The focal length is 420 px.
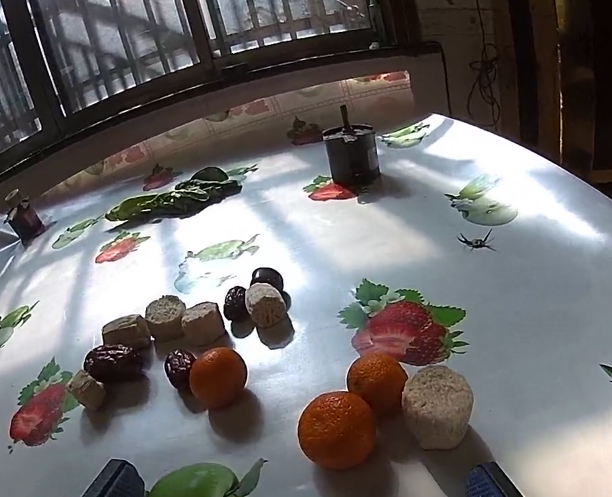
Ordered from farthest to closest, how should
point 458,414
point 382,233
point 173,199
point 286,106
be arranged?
1. point 286,106
2. point 173,199
3. point 382,233
4. point 458,414

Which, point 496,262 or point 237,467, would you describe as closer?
point 237,467

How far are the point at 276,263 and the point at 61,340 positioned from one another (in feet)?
0.677

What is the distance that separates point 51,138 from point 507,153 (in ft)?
5.077

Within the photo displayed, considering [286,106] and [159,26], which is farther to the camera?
[159,26]

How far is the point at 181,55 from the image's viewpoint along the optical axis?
4.401ft

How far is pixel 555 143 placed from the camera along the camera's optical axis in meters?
1.150

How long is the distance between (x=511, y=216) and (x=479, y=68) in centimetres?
125.0

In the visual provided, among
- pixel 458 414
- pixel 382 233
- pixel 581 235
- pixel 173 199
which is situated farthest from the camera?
pixel 173 199

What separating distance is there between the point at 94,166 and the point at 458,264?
0.713 meters

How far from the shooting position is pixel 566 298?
236 millimetres

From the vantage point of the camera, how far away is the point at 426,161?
1.621 feet

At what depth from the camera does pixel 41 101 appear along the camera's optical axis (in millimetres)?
1297

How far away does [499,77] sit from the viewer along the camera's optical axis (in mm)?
1314

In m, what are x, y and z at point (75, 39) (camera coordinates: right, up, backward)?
(-0.820, 0.828, -1.237)

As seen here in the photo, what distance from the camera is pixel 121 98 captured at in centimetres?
135.4

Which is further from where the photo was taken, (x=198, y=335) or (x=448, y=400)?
(x=198, y=335)

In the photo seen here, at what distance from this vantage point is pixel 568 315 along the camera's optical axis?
22.2cm

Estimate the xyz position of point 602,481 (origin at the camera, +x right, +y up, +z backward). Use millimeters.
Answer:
(134, -93, -128)

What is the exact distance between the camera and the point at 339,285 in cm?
30.1

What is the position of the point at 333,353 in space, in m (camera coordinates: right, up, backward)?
(0.017, -0.061, -0.239)

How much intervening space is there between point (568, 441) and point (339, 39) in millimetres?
1443

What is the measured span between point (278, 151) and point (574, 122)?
1.003m
